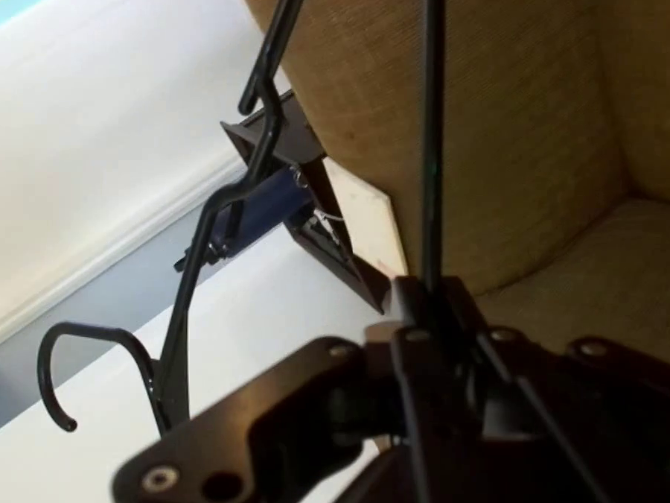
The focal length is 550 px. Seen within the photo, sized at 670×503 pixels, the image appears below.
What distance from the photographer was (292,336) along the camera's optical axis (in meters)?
1.190

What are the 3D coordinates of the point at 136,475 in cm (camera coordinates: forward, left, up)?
(8.3, 3.0, -3.4)

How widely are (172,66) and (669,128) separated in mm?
1593

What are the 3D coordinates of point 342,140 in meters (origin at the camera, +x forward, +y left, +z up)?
(0.590, -0.007, 0.120)

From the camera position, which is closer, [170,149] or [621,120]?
[621,120]

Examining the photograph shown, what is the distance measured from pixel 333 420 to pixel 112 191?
193.6cm

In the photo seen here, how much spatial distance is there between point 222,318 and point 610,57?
1007 millimetres

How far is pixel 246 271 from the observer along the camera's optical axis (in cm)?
142.0

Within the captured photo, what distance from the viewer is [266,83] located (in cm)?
20.7

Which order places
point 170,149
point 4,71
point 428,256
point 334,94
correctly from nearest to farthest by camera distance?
point 428,256 → point 334,94 → point 4,71 → point 170,149

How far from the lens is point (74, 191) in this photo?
1820 mm

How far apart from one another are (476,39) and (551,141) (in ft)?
0.515

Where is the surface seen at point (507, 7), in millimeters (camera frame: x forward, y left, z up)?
(540, -169, 239)

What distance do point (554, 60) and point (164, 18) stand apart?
1.475 m

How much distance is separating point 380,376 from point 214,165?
1988mm

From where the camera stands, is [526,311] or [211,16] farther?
[211,16]

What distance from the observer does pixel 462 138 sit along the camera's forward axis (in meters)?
0.586

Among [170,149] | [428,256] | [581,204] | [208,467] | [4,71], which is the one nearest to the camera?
[208,467]

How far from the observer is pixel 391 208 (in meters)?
0.625

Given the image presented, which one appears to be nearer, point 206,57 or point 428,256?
point 428,256

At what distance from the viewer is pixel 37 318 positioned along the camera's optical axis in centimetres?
187.3

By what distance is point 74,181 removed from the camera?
1805mm

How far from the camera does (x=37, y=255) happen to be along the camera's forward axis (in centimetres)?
185.1
